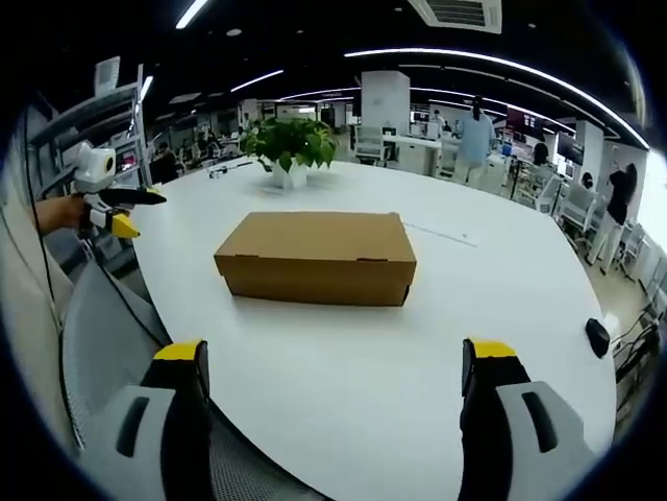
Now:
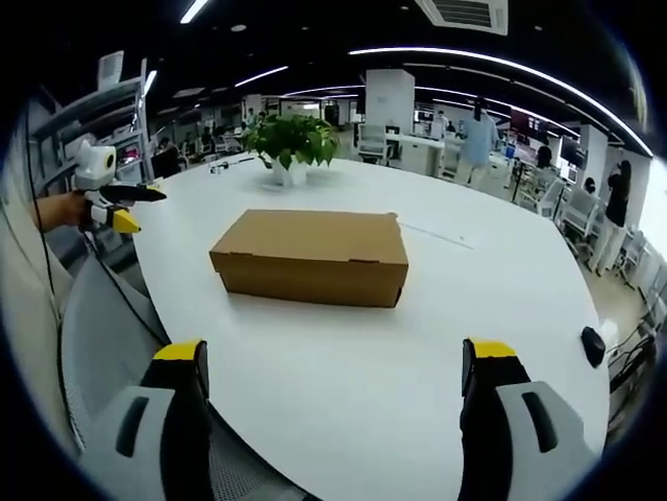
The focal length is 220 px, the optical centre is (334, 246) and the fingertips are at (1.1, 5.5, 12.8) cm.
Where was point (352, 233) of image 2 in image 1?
[358, 232]
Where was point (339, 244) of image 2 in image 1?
[344, 244]
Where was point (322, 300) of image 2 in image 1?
[328, 300]
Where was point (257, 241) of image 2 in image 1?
[263, 243]
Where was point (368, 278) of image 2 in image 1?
[375, 277]
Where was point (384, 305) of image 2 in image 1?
[391, 303]
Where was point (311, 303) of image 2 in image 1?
[316, 303]
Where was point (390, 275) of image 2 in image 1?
[398, 273]
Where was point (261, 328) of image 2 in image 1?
[267, 330]
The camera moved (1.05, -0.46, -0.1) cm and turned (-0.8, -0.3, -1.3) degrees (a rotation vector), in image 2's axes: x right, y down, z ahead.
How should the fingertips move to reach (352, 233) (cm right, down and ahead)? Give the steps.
In image 1: (358, 232)
Lens distortion: small
With the camera's turn undone = (358, 232) rotated by (0.8, 0.3, 1.3) degrees = (360, 229)
Parallax in x = 360 - 352 = 8 px, too small to triangulate
Depth ≈ 34.6 cm
Right of the camera = (x - centre x) · depth / focal length = (352 - 334) · 34.6 / 220 = 2.8 cm
Down from the camera = (y - centre y) · depth / focal length = (233 - 246) · 34.6 / 220 = -2.0 cm
From the fingertips = (right, down, depth) - fingertips = (2.8, -2.0, 34.6) - (1.1, 5.5, 12.8) = (1.7, -7.5, 21.8) cm
Between the fingers? no
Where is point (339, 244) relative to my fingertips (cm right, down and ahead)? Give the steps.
In image 1: (344, 244)
Lens distortion: small
With the camera's turn undone = (344, 244) rotated by (0.8, 0.3, 1.3) degrees = (345, 241)
Parallax in x = 345 - 339 = 6 px, too small to triangulate
Depth ≈ 31.7 cm
Right of the camera = (x - centre x) · depth / focal length = (339 - 334) · 31.7 / 220 = 0.7 cm
Down from the camera = (y - centre y) · depth / focal length = (244 - 246) · 31.7 / 220 = -0.3 cm
From the fingertips = (right, down, depth) - fingertips = (0.7, -0.3, 31.7) - (1.1, 5.5, 12.8) = (-0.4, -5.8, 18.9) cm
Between the fingers? no
